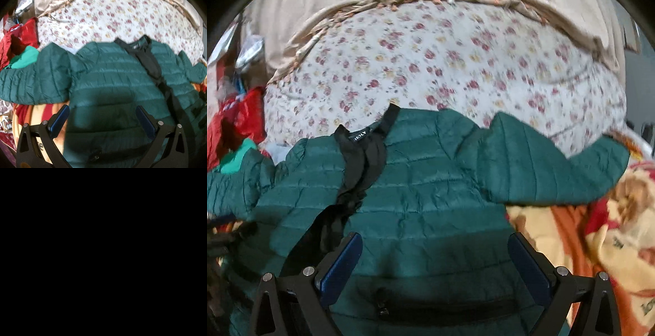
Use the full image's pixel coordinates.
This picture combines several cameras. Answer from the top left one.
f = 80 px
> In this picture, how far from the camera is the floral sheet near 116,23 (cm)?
31.5 cm
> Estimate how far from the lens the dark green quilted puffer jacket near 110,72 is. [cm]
20.6 cm
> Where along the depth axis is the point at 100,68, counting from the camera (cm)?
21.8 cm
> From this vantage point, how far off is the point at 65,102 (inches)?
7.2 in
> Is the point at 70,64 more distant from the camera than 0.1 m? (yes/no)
yes
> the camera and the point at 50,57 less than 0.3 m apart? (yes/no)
yes
